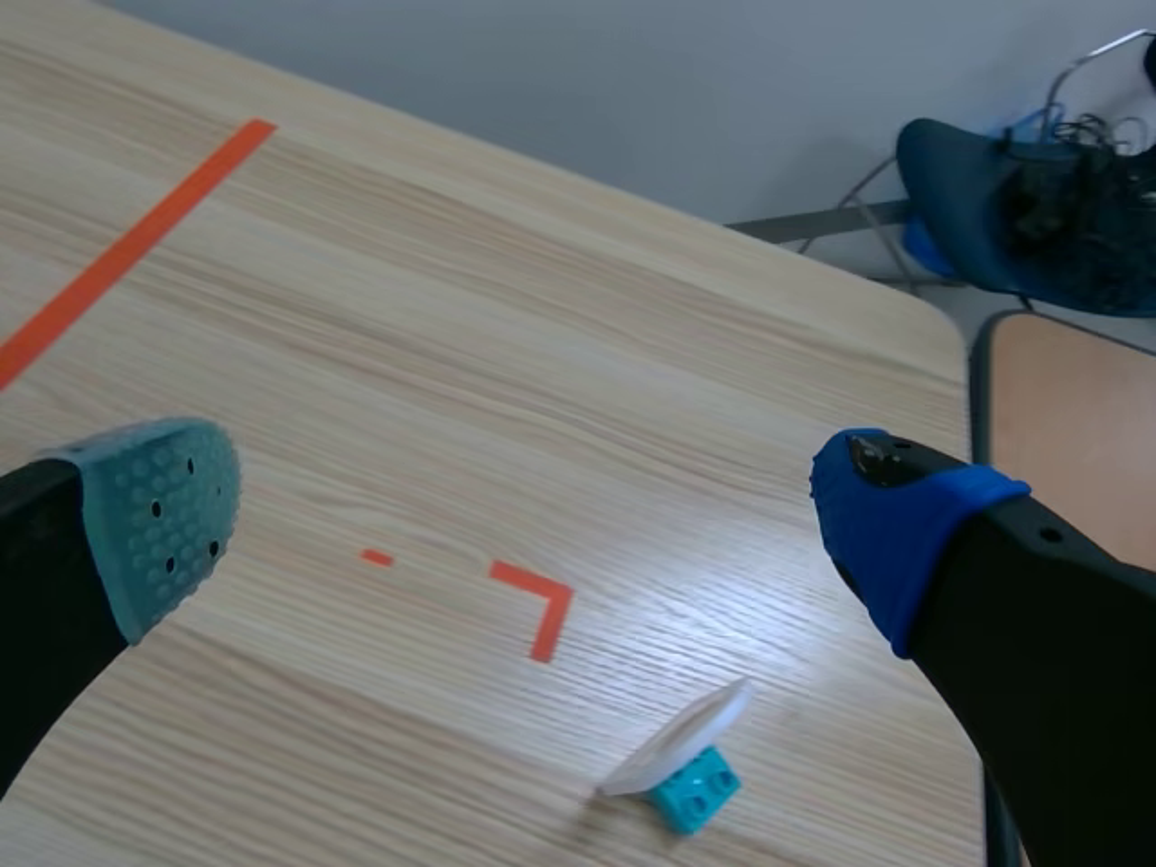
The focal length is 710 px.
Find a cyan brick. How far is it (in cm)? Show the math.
Pixel: (701, 788)
Edge pixels: (661, 818), (730, 769)
Apparent span = √((730 − 661)² + (818 − 769)²) = 85 px
True span ≈ 3.6 cm
Depth = focal length × true span ÷ apparent span = 710 × 3.6 ÷ 85 = 30.1 cm
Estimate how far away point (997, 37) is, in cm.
124.6
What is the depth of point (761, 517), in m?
0.406
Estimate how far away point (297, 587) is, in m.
0.331
